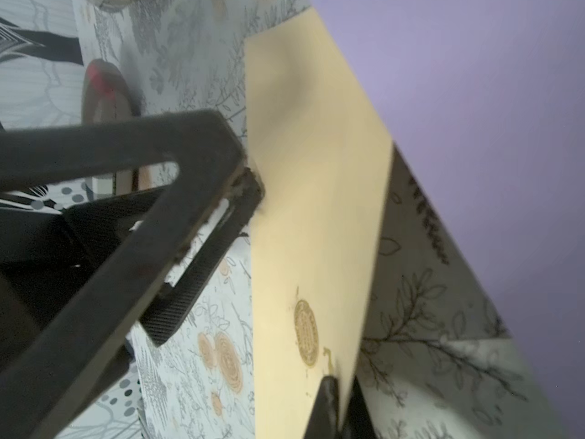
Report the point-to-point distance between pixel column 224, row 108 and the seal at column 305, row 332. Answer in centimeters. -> 11.1 cm
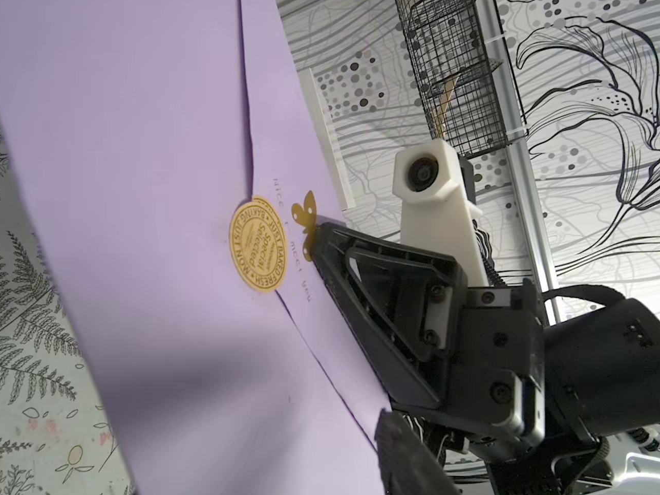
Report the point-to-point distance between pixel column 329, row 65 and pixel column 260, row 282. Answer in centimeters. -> 68.2 cm
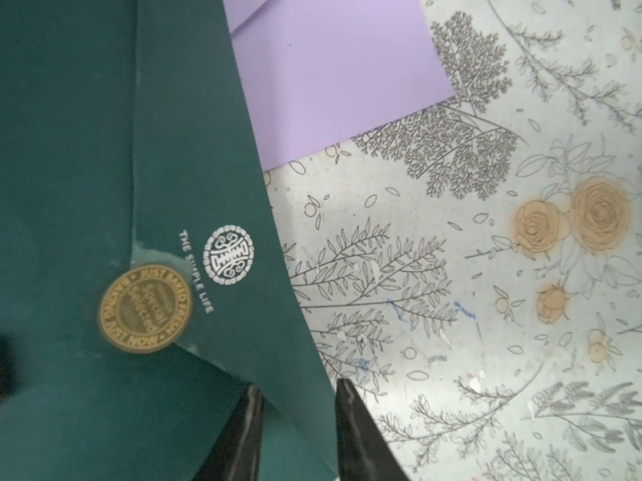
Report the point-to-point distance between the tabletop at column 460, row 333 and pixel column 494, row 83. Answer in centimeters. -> 12.3 cm
